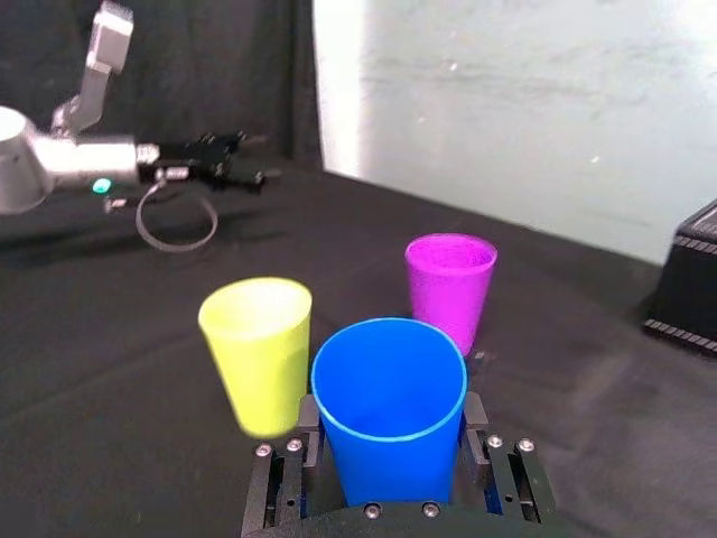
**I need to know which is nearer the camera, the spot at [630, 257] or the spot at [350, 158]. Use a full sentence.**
Weighing the spot at [630, 257] against the spot at [350, 158] for camera distance, the nearer is the spot at [630, 257].

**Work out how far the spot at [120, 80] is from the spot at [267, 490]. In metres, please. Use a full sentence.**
In the real scene, the spot at [120, 80] and the spot at [267, 490] are separated by 0.852m, point to point.

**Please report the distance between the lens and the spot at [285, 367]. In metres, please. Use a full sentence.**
In this image, the depth of the spot at [285, 367] is roughly 0.244m.

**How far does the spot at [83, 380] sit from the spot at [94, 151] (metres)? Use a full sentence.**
The 3D distance between the spot at [94, 151] and the spot at [83, 380] comes to 0.237m.

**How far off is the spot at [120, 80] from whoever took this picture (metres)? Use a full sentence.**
Along the camera's viewing axis, the spot at [120, 80] is 0.771m out.

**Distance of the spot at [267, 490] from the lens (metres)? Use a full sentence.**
Seen from the camera, the spot at [267, 490] lies at a depth of 0.142m.

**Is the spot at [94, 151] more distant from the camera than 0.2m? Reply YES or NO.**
YES

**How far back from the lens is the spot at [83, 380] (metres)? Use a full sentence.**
Looking through the camera, the spot at [83, 380] is about 0.322m away.

